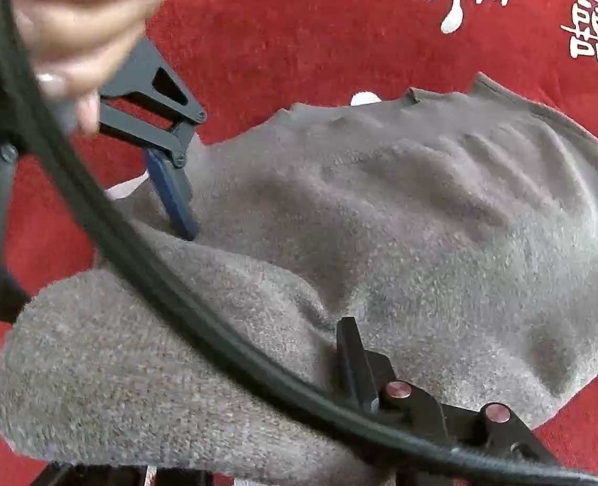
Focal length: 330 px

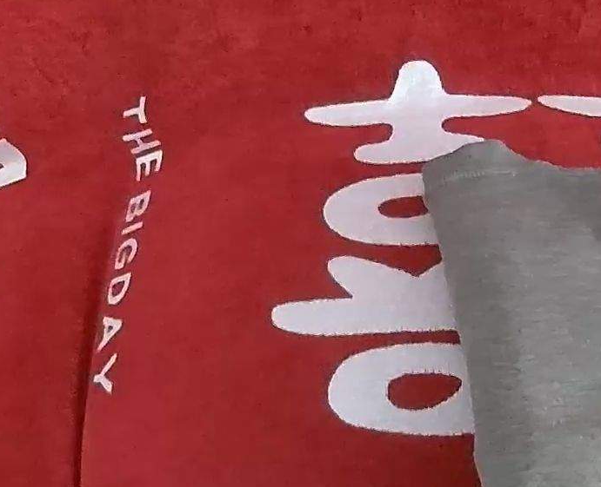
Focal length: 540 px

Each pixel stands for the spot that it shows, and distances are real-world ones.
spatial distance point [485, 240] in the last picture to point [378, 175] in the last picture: 13.2 cm
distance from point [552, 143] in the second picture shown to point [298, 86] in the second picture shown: 22.3 cm
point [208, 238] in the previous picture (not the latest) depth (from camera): 18.6 cm
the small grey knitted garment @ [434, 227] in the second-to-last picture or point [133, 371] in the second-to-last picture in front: point [133, 371] in the second-to-last picture
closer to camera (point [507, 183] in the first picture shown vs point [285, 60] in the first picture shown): point [507, 183] in the first picture shown
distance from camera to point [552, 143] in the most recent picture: 39.5 cm
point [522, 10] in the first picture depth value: 26.0 cm
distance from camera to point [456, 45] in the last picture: 42.0 cm
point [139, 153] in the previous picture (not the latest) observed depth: 27.3 cm
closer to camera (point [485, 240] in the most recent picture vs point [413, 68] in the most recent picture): point [485, 240] in the most recent picture
